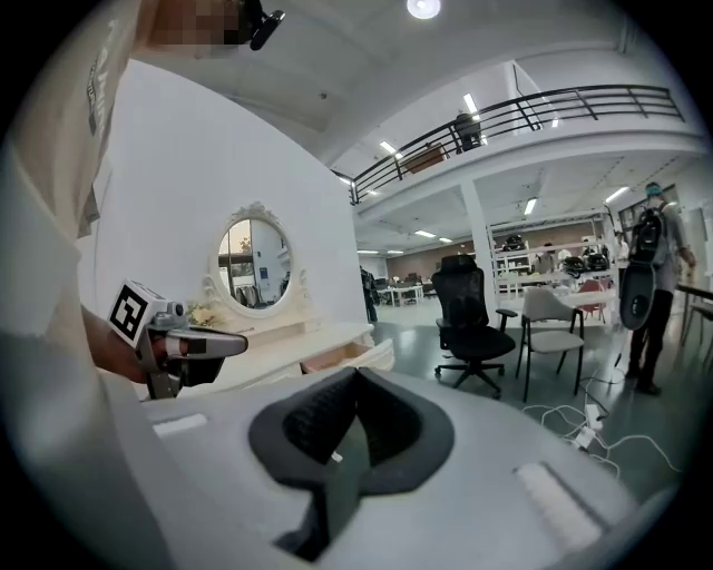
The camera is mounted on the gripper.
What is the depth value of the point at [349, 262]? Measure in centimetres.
158cm.

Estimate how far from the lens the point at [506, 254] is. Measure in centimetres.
212cm.

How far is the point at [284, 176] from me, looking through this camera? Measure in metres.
1.12m.

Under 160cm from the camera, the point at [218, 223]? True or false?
True.

